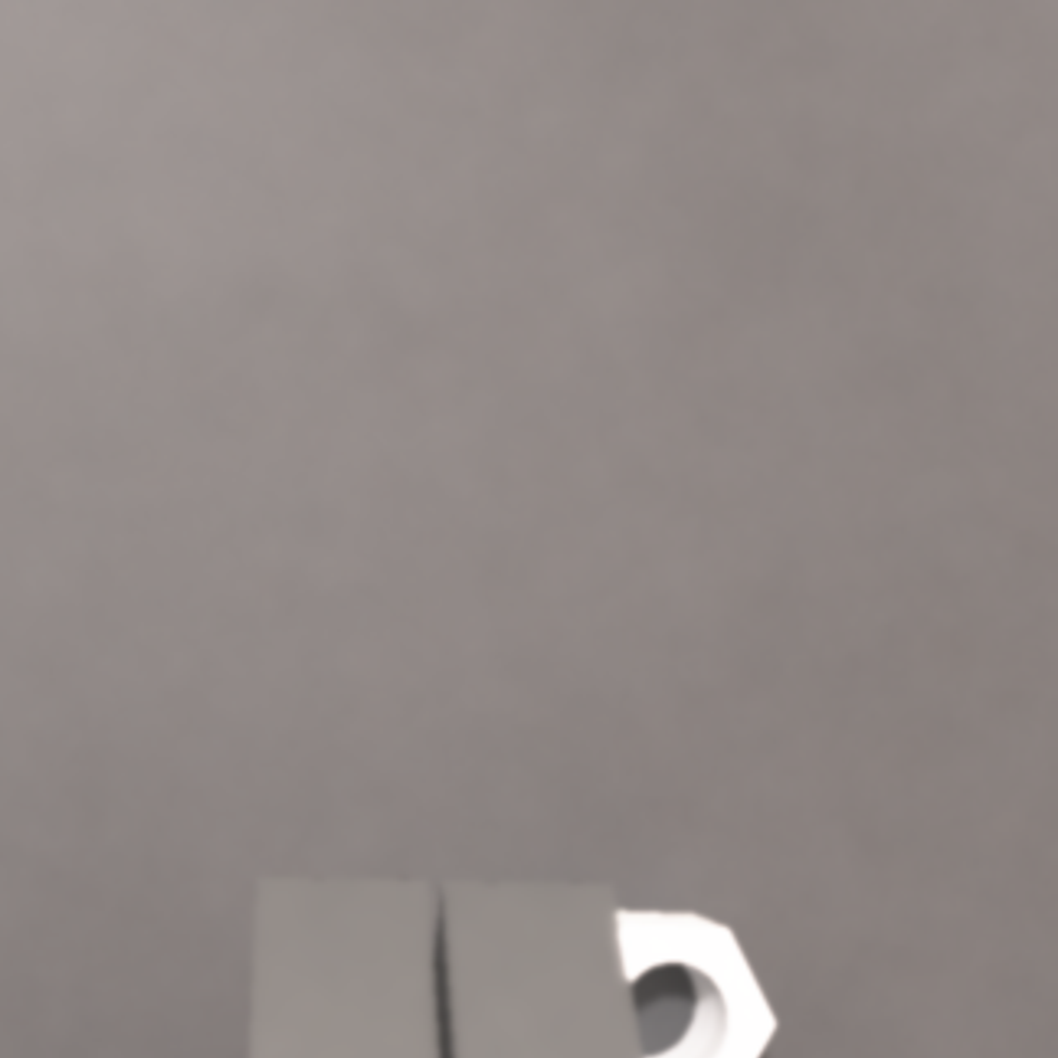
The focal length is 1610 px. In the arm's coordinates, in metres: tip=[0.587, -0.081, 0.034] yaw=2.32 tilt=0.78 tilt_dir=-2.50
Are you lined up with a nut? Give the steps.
Nut: at (715, 1017)
Spot straight below the gripper: (362, 895)
Gap right in the picture ≈ 0.032 m
Gap up in the picture ≈ -0.010 m
Picture right, in the arm's axes = (cos(yaw), sin(yaw)) = (cos(2.32), sin(2.32)) = (-0.681, 0.732)
Picture up, in the arm's axes = (-sin(yaw), cos(yaw)) = (-0.732, -0.681)
Move = gap right × picture right + gap up × picture up = 0.032 × (-0.681, 0.732) + (-0.010) × (-0.732, -0.681) = (-0.014, 0.030) m
New position = tip + move = (0.587, -0.081) + (-0.014, 0.030) = (0.573, -0.051) m
Distance to move = √((-0.014)² + 0.030²) = 0.033 m
Lined up (within 0.02 m)? 0.033 ≥ 0.02, so no
